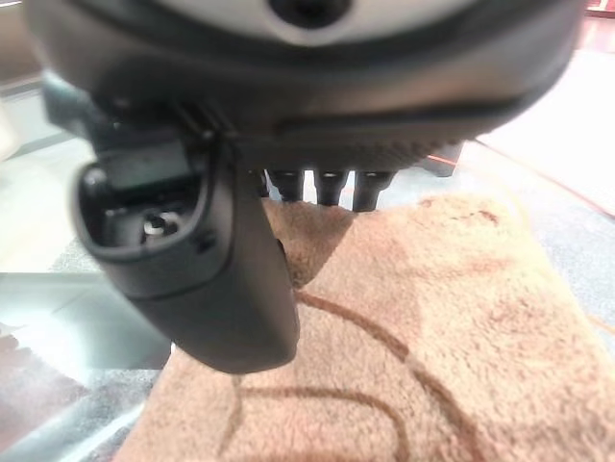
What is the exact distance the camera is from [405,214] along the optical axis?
188 mm

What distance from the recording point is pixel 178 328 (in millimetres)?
63

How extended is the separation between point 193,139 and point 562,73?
6.9cm

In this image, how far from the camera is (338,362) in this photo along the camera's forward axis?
0.418 feet

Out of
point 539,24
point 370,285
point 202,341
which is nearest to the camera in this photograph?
point 539,24

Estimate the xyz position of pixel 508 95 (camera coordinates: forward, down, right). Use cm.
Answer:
(5.0, -2.5, 3.5)

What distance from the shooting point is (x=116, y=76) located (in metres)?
0.045

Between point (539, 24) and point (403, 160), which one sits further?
point (403, 160)

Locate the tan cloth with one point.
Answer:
(404, 327)

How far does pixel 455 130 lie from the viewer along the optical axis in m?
0.055

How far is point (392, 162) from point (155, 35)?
53mm

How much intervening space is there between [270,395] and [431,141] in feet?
0.366

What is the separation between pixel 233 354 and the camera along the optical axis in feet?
0.247

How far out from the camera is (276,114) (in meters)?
0.051

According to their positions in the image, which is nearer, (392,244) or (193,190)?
(193,190)

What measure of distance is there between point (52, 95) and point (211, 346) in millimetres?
58

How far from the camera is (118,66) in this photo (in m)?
0.044

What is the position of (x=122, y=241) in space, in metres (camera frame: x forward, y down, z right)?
(0.052, 0.000, -0.032)
